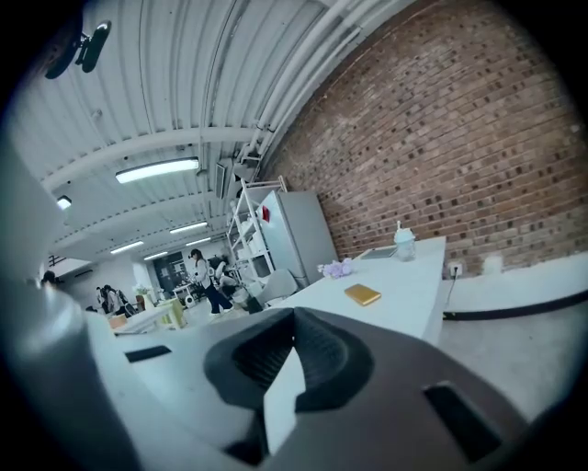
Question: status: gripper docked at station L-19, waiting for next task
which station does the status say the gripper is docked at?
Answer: station L-19

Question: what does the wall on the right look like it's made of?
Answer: it looks like it's made of brown and reddish bricks.

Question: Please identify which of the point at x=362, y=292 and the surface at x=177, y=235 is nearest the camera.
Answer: point at x=362, y=292

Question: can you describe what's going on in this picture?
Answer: it's a wide fisheye view of a big workshop-like room with a white ribbed ceiling and strip lights. a white table on the right has a yellow item, something purple and a pale blue cup on it, with a tall grey cabinet or fridge behind. a few people are standing around further back on the left.

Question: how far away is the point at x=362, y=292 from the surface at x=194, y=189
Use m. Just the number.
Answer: 3.73

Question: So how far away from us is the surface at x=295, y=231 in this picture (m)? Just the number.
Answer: 1.30

